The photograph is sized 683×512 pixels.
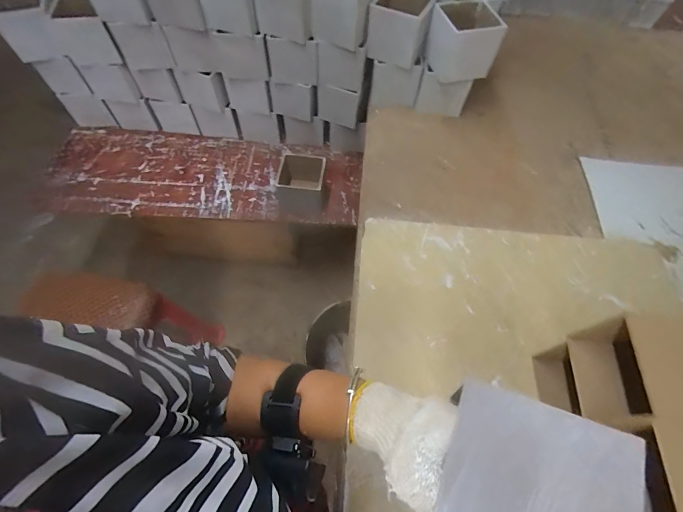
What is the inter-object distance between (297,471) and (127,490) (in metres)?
0.165

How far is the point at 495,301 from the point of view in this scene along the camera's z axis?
0.632 meters

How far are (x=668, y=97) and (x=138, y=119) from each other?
5.887 feet

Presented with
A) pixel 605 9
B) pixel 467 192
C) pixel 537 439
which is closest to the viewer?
pixel 537 439

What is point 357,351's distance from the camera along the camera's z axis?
584 millimetres

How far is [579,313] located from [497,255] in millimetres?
168

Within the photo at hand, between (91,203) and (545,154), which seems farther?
(91,203)

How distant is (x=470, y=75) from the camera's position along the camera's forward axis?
769mm

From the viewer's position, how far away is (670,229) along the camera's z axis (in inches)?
28.71

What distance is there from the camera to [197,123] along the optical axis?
105.9 cm

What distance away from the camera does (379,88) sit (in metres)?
0.860

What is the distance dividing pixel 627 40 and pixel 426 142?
913 mm

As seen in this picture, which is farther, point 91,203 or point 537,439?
point 91,203

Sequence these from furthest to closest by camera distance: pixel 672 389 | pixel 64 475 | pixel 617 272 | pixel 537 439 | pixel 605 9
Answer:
pixel 605 9
pixel 617 272
pixel 672 389
pixel 537 439
pixel 64 475

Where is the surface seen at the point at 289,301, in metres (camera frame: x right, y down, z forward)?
(-0.220, 0.194, 1.453)

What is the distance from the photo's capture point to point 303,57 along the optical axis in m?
0.824

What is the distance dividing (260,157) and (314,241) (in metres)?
0.403

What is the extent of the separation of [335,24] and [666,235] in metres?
0.837

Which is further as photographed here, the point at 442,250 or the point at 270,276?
the point at 270,276

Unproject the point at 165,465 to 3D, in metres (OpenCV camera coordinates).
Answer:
(-0.096, 0.114, 0.186)

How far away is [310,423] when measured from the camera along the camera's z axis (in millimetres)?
293

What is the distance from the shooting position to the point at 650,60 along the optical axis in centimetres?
115.0

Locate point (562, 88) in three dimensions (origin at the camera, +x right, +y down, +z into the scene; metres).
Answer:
(0.611, -0.464, 0.946)
